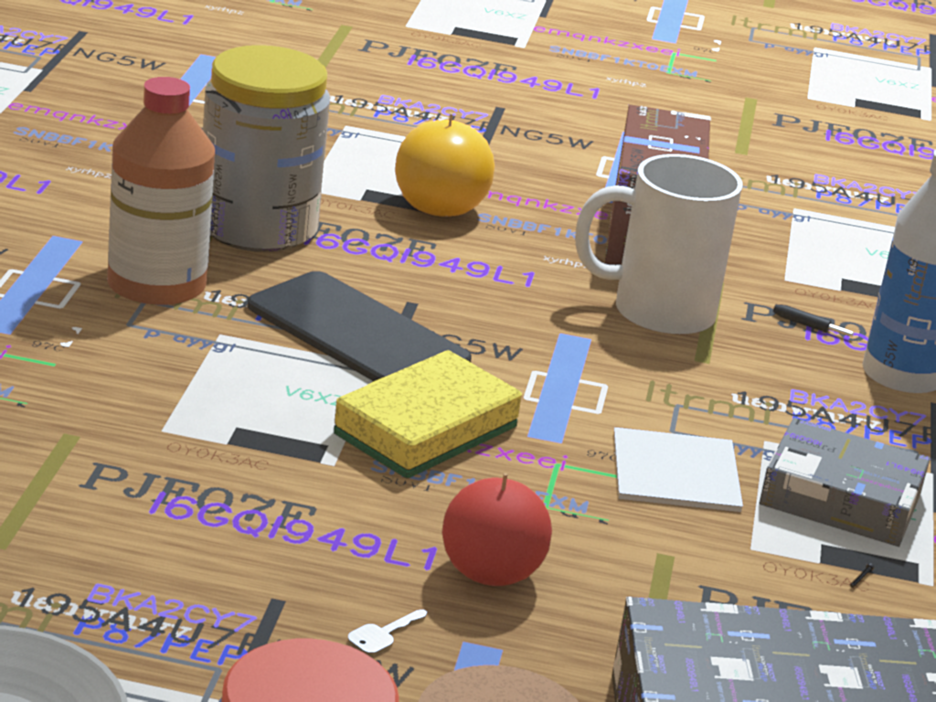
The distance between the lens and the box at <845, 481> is 1.33 m.
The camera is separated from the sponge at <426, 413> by 1.34 m.
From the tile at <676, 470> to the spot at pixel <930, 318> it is 0.23 m.
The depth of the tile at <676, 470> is 1.36 m.
